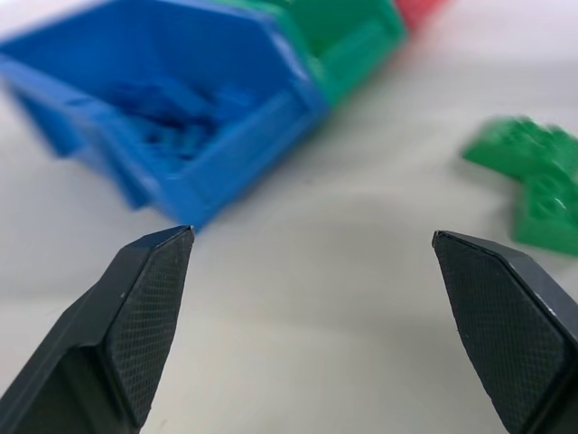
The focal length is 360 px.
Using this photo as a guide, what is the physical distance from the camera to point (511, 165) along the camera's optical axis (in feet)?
0.687

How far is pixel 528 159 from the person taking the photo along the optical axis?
0.201m

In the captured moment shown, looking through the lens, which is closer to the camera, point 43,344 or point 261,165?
point 43,344

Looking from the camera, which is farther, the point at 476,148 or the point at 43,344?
the point at 476,148

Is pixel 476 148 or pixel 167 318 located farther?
pixel 476 148

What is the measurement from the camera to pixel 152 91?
25.0cm

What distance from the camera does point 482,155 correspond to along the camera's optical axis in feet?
0.720

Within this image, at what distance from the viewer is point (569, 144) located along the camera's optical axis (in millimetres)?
201

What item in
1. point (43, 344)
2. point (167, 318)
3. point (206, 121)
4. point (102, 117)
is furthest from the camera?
point (206, 121)

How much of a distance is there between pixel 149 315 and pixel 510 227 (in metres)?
0.199

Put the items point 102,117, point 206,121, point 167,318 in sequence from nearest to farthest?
point 167,318
point 102,117
point 206,121

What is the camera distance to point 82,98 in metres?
0.185

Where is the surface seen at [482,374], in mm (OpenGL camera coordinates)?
(42, -34, -76)

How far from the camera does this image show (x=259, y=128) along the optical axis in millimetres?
198

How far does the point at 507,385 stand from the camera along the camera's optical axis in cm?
6.9

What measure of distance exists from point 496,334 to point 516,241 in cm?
13.9

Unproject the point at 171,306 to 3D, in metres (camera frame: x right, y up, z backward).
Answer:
(-0.027, -0.021, -0.083)

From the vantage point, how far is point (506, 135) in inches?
8.45

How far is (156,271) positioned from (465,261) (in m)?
0.072

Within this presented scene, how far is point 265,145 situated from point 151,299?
145 mm

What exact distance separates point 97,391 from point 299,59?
7.84 inches

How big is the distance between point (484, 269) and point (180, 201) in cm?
14.1

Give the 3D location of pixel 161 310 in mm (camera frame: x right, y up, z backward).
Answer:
(-27, -20, -76)
